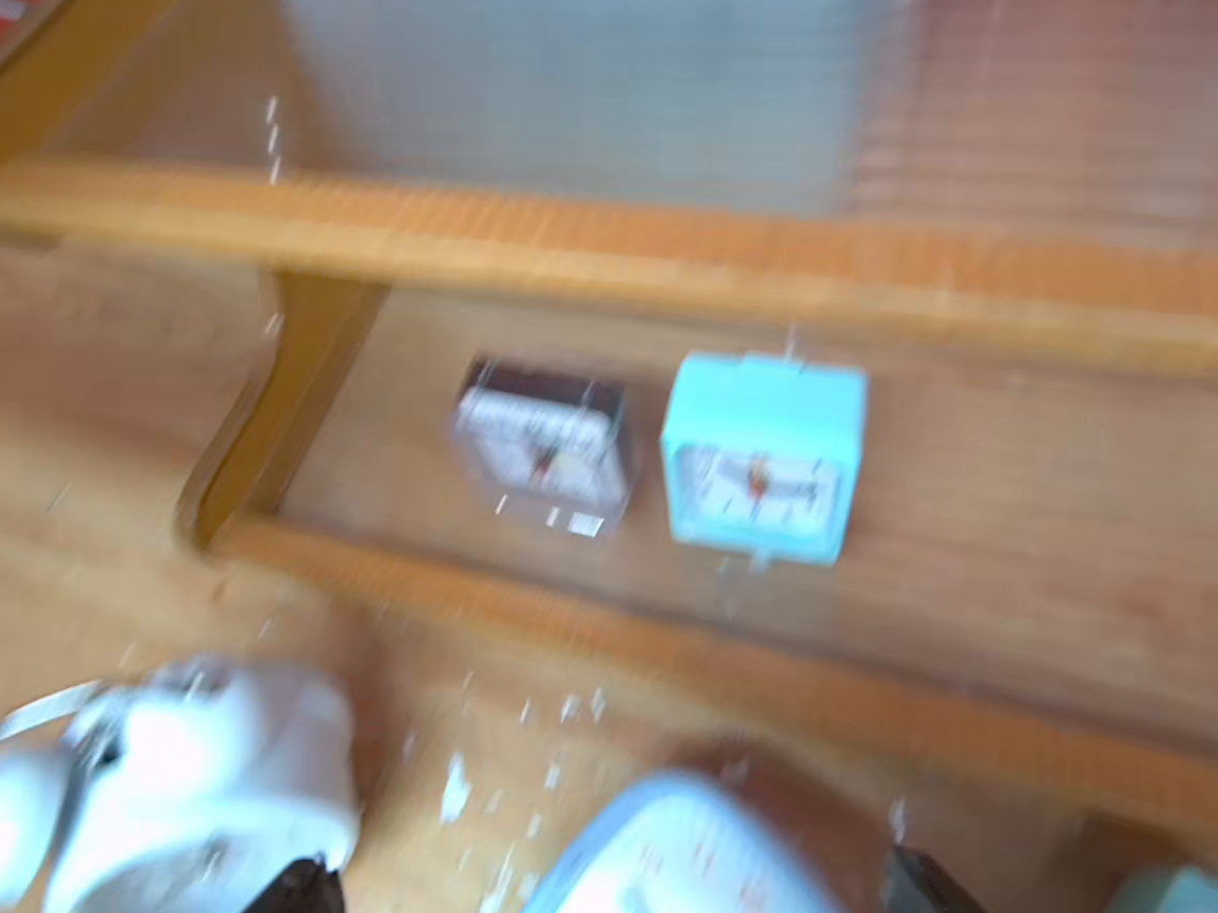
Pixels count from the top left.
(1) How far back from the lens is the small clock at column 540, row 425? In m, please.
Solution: 0.243 m
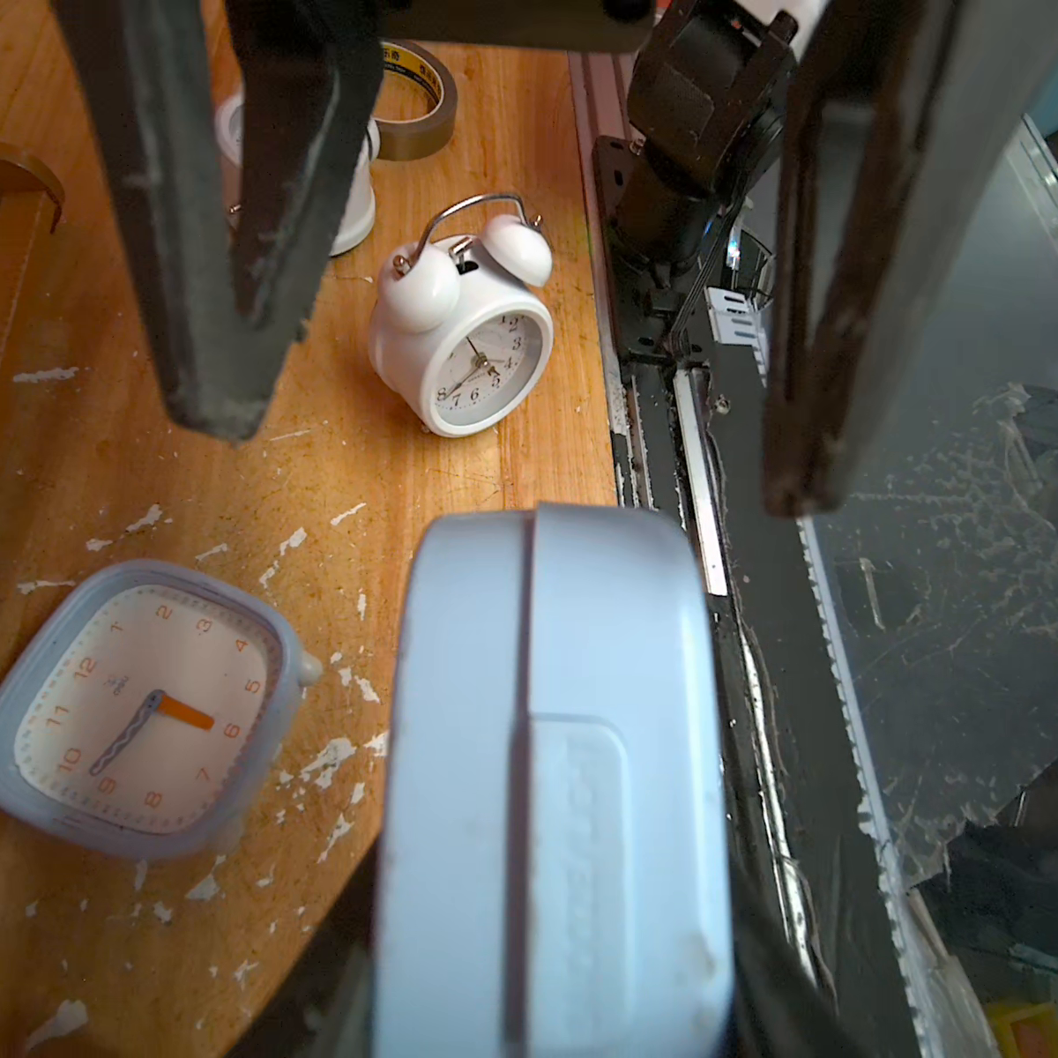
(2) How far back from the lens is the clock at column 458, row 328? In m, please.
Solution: 0.256 m
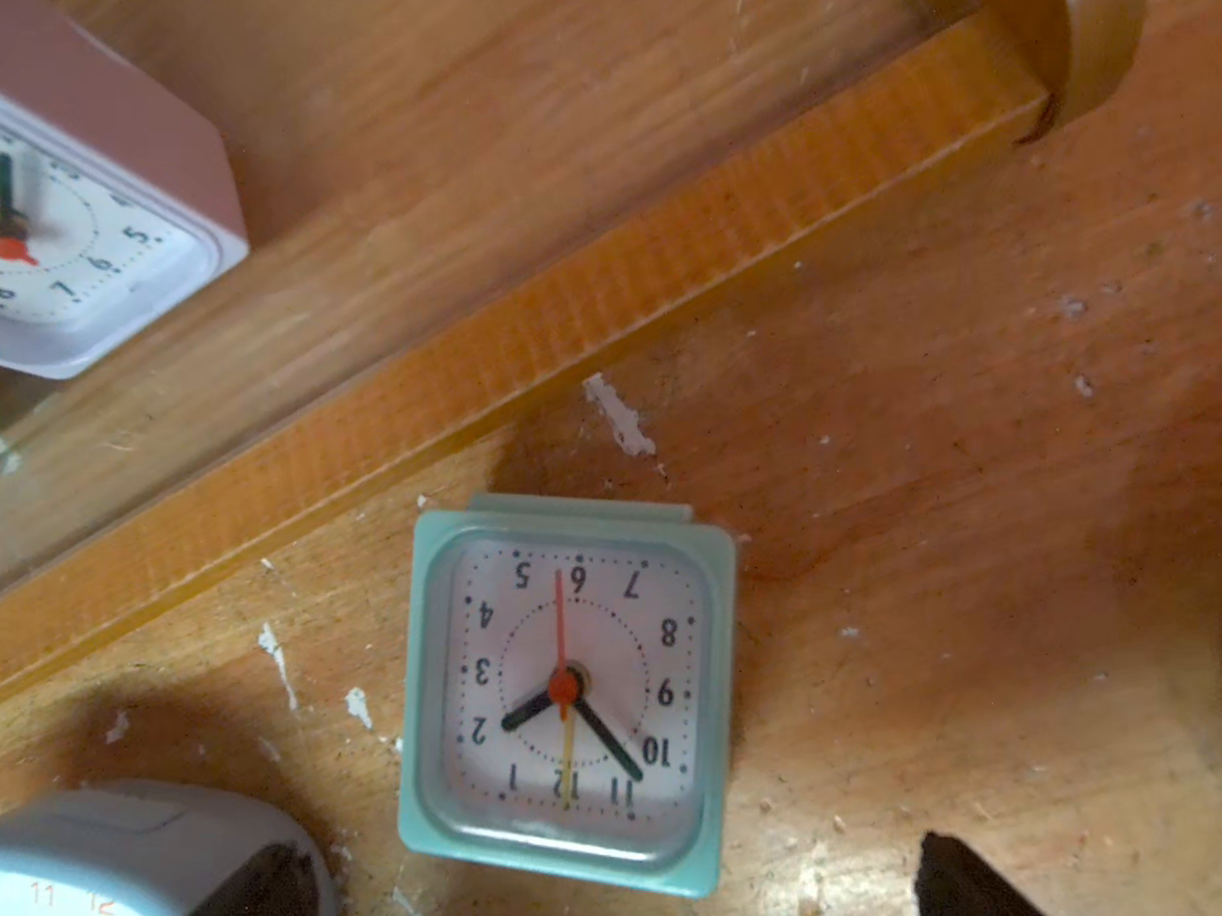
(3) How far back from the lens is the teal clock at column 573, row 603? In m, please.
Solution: 0.123 m
